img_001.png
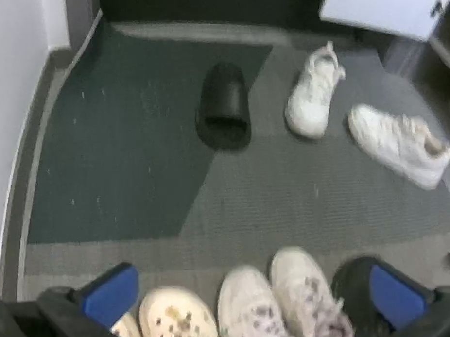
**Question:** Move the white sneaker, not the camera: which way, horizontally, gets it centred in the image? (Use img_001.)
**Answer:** left

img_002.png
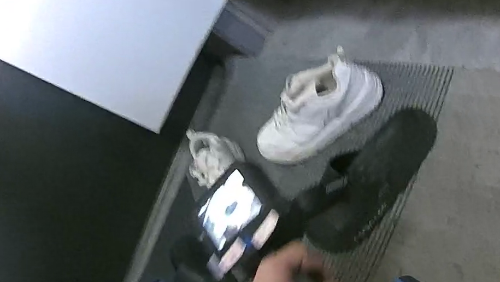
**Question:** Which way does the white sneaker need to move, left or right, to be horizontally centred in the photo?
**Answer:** left

